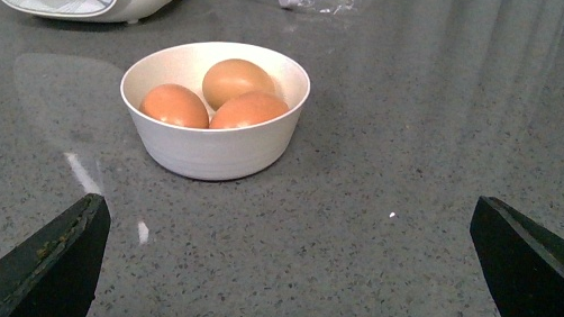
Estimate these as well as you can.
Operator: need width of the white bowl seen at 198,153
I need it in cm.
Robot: 9.8 cm.
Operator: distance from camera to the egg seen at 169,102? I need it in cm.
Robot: 27.3 cm.
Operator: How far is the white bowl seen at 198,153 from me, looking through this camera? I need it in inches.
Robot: 9.9 in.
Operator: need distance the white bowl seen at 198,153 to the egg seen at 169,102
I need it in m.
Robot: 0.041 m.
